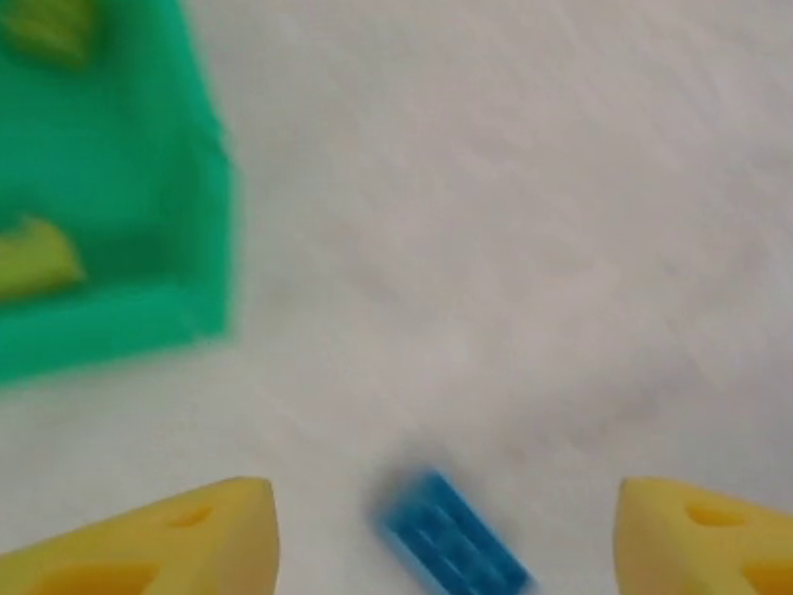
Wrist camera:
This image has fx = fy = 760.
The answer for where the blue brick located at 451,547 is vertically in the image relative to the green bin located at 124,326 is down.
The blue brick located at 451,547 lies, in relation to the green bin located at 124,326, on the right side of it in the image.
